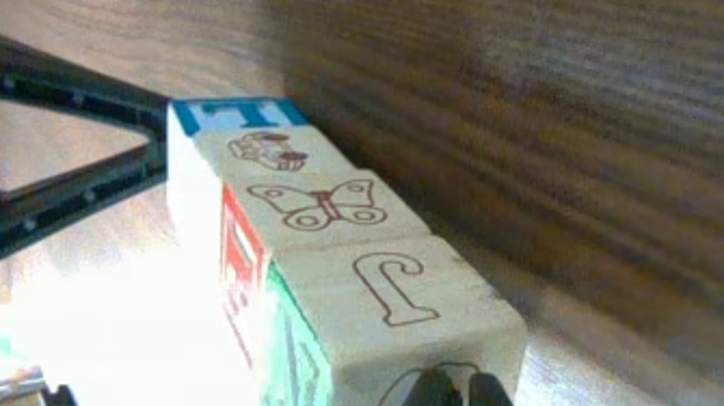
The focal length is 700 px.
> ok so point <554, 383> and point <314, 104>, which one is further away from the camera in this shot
Comparing point <554, 383> with point <314, 104>, the object at greater depth is point <314, 104>.
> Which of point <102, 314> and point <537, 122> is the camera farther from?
Out of point <102, 314> and point <537, 122>, the one further from the camera is point <102, 314>.
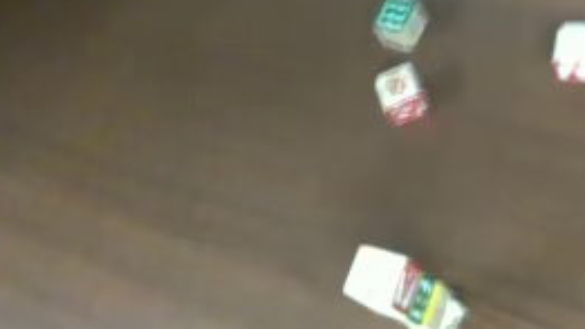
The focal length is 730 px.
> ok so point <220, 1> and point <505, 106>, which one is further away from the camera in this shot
Comparing point <220, 1> with point <505, 106>, the object at greater depth is point <220, 1>.
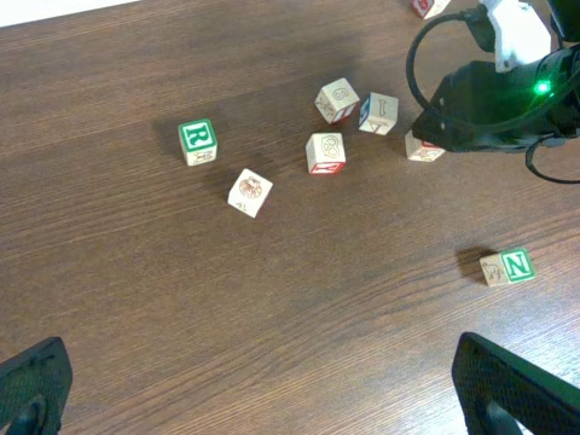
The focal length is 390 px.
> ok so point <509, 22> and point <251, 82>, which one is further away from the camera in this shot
Comparing point <509, 22> with point <251, 82>, the object at greater depth is point <251, 82>.
